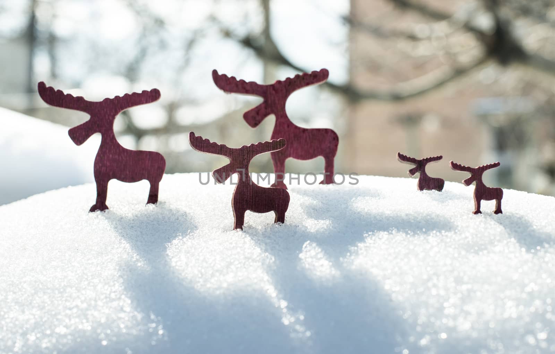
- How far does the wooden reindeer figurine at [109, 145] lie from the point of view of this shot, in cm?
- 31.7 centimetres
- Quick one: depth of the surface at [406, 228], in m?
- 0.267 metres
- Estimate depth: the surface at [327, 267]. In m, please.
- 0.241 metres
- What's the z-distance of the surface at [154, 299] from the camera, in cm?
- 23.2 centimetres
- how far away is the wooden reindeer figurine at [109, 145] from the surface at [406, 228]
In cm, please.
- 16.3 centimetres
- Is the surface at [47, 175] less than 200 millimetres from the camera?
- no
